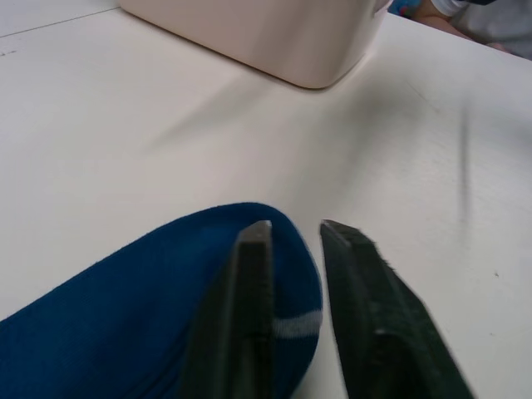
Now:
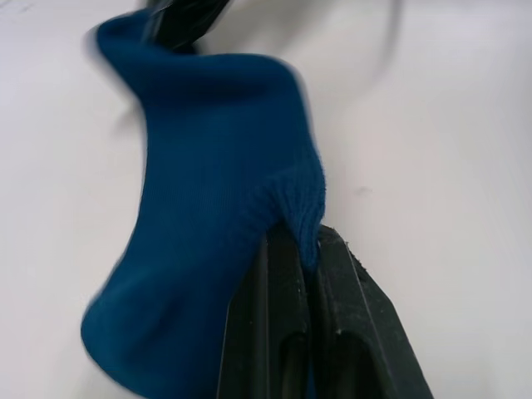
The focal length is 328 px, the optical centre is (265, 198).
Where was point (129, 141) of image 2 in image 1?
[52, 260]
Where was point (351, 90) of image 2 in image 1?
hidden
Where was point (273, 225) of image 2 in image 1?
on the gripper
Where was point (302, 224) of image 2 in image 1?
on the gripper
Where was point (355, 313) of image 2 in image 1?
on the gripper
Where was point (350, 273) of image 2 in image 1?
on the gripper
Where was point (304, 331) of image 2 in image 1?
on the gripper
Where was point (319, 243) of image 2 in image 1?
on the gripper
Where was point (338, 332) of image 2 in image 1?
on the gripper
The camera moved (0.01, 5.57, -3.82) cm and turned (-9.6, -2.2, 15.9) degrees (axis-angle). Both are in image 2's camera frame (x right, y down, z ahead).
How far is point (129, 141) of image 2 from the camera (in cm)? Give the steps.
Same point in image 1: (52, 260)
Lens distortion: small
Without the rotation = (52, 260) rotated by (9.6, 2.2, -15.9) degrees = (92, 255)
Parallax in y = 255 - 141 = 114 px
Pixels from centre = 255 - 198 = 57 px
Depth = (focal length × move down - pixels from centre × move ahead) / parallax = (328 × 5.57 - 57 × (-3.82)) / 114 = (1826.96 - (-217.74)) / 114 = 2044.7 / 114 = 17.9 cm
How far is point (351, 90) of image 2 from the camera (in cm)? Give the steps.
Same point in image 1: hidden, so can't triangulate
Estimated depth ≈ 18.5 cm
